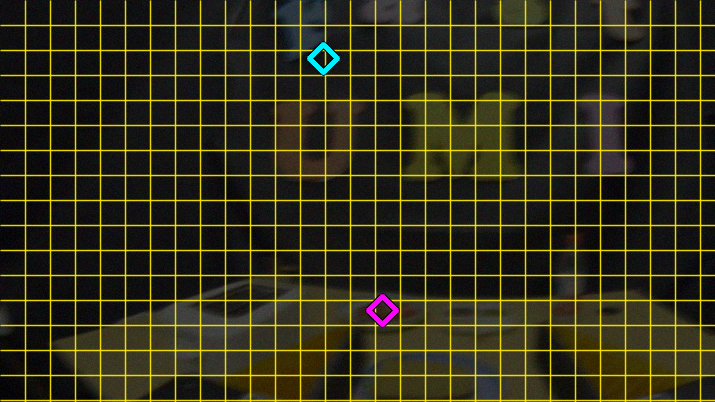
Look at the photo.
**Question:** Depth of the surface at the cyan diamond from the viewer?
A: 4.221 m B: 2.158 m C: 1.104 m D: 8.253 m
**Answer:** C

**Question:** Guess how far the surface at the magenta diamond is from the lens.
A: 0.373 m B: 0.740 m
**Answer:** B

